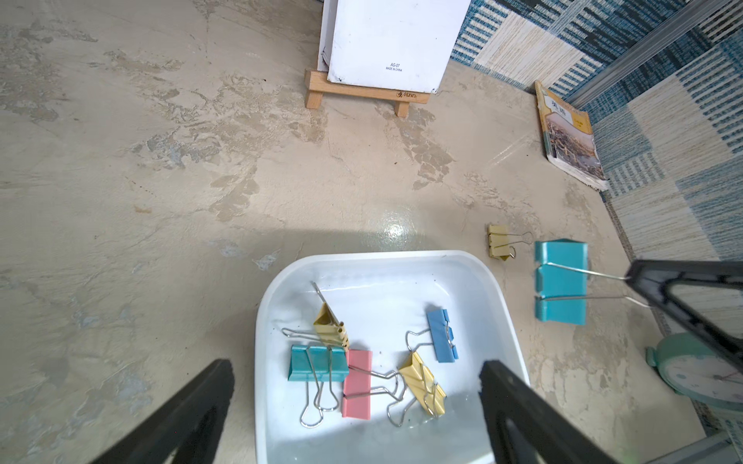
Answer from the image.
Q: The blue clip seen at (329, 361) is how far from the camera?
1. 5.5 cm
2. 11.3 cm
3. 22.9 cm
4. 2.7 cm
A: 3. 22.9 cm
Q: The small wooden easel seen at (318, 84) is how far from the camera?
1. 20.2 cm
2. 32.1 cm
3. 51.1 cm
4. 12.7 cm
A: 2. 32.1 cm
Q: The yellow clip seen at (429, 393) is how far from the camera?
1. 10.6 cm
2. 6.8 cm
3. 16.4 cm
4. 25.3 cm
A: 4. 25.3 cm
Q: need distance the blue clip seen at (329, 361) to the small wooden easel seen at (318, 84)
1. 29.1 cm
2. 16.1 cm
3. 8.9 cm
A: 1. 29.1 cm
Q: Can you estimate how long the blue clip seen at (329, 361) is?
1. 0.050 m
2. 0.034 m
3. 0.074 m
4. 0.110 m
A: 1. 0.050 m
